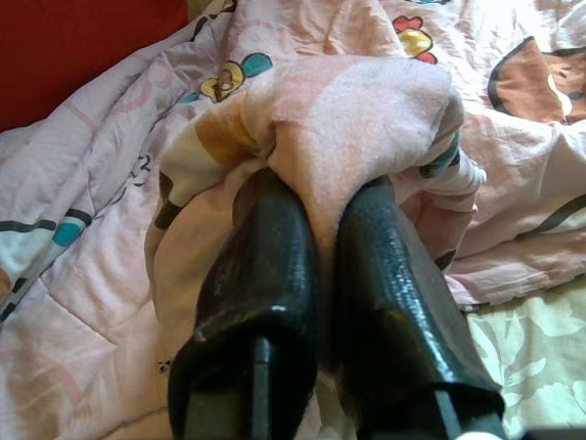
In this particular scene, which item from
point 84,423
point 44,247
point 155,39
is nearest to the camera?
point 84,423

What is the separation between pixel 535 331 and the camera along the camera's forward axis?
33.8cm

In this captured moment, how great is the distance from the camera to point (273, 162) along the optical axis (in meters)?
0.075

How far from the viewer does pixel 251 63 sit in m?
0.544

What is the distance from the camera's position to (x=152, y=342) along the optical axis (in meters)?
0.318

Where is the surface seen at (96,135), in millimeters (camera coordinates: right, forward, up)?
(-227, 476, 97)

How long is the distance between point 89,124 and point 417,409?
1.672 ft

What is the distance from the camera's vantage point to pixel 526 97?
472 millimetres

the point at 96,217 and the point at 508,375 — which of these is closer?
the point at 508,375

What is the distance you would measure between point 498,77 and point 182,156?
1.696 feet

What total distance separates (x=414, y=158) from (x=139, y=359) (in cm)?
29.4

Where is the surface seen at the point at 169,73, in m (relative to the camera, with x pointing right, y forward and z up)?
(-0.171, 0.567, 0.202)

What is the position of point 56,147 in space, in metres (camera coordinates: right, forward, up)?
(-0.257, 0.450, 0.079)

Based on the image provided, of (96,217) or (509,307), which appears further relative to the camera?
(96,217)

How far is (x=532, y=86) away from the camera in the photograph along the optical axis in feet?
1.580

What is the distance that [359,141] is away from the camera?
69 mm

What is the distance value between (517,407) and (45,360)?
38.3cm

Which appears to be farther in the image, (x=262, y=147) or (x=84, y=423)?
(x=84, y=423)

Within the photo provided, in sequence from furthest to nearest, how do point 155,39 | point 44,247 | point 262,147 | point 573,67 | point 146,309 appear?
point 155,39
point 573,67
point 44,247
point 146,309
point 262,147

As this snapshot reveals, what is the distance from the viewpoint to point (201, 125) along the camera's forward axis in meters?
0.099

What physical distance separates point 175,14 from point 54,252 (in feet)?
1.385

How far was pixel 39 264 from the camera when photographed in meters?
0.398

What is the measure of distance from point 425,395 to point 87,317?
0.368 metres
